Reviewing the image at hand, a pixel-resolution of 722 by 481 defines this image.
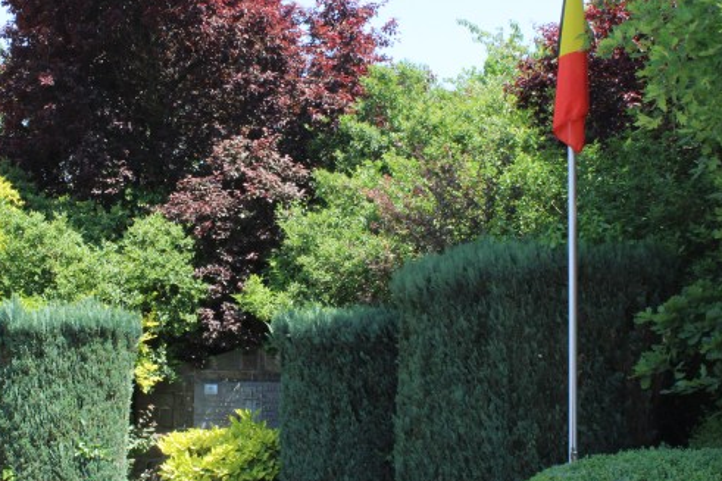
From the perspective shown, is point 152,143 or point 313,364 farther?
point 152,143

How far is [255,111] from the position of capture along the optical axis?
673 inches

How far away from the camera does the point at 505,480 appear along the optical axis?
9.40m

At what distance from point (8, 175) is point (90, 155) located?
4.07ft

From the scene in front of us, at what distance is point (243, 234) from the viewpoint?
16126 mm

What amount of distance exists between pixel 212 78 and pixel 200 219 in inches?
88.3

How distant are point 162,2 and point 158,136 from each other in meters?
1.96

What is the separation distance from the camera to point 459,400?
380 inches

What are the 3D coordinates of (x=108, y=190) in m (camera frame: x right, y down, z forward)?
(-3.49, -0.70, 16.17)

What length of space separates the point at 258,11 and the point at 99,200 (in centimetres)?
345

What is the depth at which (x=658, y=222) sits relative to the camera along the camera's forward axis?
10541 mm

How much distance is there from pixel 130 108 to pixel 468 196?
19.9 feet

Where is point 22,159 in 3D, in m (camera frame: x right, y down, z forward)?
(-4.88, -1.18, 16.78)

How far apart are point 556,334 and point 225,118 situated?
8.63m

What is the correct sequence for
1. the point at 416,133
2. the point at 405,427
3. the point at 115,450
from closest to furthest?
the point at 405,427 → the point at 115,450 → the point at 416,133

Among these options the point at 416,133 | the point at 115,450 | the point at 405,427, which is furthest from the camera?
the point at 416,133

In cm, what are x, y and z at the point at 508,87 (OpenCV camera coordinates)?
(204, -214, 1714)

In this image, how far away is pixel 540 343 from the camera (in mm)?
9401

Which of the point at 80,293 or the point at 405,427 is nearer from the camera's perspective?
the point at 405,427

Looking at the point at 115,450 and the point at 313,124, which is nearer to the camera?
the point at 115,450

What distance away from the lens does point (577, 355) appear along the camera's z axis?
9.27 metres

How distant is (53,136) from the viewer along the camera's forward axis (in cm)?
1651

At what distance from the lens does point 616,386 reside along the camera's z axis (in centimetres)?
931
